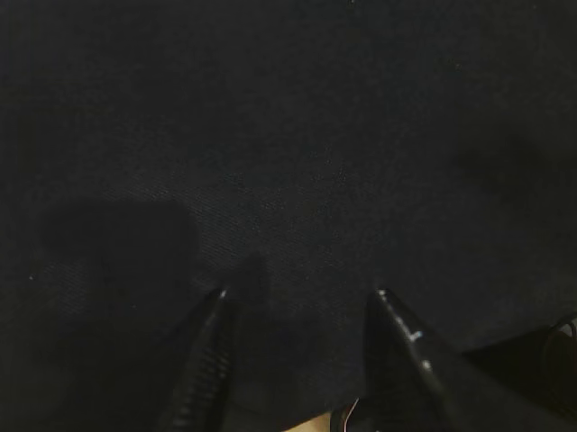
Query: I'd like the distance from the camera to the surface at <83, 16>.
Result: 11.6 in
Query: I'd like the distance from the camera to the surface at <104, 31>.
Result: 11.4 in
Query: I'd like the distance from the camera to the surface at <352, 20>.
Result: 11.3 in
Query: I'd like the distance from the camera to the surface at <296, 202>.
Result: 9.9 in
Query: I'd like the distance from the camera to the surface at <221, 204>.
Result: 10.0 in
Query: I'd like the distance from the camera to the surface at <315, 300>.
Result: 9.3 in
